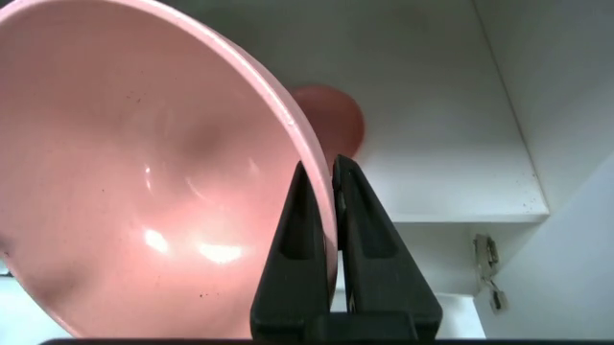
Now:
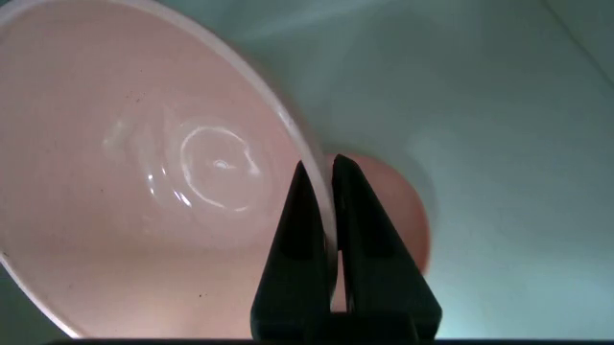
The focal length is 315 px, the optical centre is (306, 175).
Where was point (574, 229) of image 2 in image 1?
[435, 127]
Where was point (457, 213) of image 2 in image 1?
[378, 120]
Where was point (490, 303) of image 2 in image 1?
[387, 162]
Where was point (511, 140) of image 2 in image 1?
[416, 82]
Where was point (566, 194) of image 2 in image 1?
[436, 110]
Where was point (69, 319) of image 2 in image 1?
moved
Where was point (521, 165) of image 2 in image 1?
[418, 95]
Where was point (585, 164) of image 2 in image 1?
[450, 95]
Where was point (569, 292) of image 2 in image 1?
[425, 155]
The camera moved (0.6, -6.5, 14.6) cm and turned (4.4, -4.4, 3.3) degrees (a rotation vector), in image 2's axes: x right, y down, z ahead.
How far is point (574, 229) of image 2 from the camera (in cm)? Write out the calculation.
Match in image 1: (435, 127)
Lens distortion: small
Corrected for the turn = (435, 127) rotated by (-4.4, 4.4, -3.3) degrees = (460, 142)
Parallax in x = 460 − 574 = -114 px
Pixels from centre = 460 − 306 = 154 px
Depth = (focal length × move right − pixels from centre × move ahead) ÷ parallax = (315 × 0.6 − 154 × 14.6) ÷ (-114) = (189 − 2248.4) ÷ (-114) = -2059.4 ÷ (-114) = 18.1 cm
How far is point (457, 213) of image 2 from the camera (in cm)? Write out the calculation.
Match in image 1: (378, 120)
Lens distortion: small
Corrected for the turn = (378, 120) rotated by (-4.4, 4.4, -3.3) degrees = (400, 139)
Parallax in y = 139 − 213 = -74 px
Pixels from centre = 139 − 175 = -36 px
Depth = (focal length × move down − pixels from centre × move ahead) ÷ parallax = (315 × (-6.5) − (-36) × 14.6) ÷ (-74) = (-2047.5 − (-525.6)) ÷ (-74) = -1521.9 ÷ (-74) = 20.6 cm
